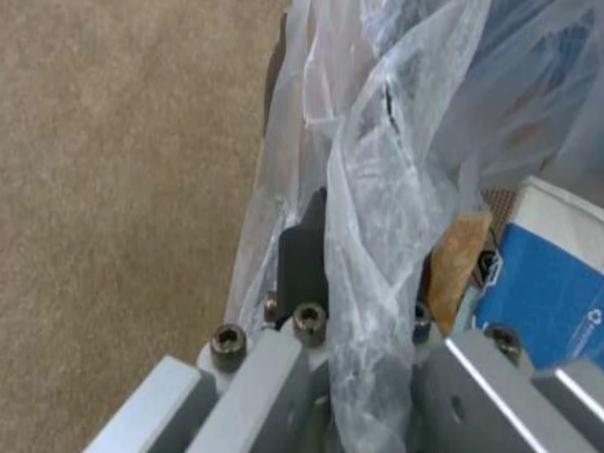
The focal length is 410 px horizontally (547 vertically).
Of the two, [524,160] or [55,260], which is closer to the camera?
[524,160]

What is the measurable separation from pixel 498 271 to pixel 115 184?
389 mm

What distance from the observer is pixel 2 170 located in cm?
42.8

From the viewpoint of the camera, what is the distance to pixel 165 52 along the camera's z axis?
1.801ft

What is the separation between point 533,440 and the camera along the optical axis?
0.211 feet

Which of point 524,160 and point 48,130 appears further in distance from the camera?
point 48,130

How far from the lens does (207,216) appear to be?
17.86 inches

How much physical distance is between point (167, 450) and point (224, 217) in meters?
0.391

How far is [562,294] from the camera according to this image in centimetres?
20.9

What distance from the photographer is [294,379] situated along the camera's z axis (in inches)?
3.31

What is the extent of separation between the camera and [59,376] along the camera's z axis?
1.166 ft

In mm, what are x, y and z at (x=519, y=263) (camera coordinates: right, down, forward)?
(118, 15, 221)

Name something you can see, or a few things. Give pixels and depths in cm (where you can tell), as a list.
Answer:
- liner [381, 194]
- blue-white carton [588, 295]: 20.2 cm

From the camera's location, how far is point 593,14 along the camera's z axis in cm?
15.1

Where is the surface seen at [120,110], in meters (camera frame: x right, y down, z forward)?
(-0.220, -0.105, 0.492)

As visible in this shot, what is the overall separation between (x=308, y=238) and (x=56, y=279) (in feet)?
1.191

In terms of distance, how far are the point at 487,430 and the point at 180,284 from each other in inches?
14.72

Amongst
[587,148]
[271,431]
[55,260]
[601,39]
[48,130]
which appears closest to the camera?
[271,431]
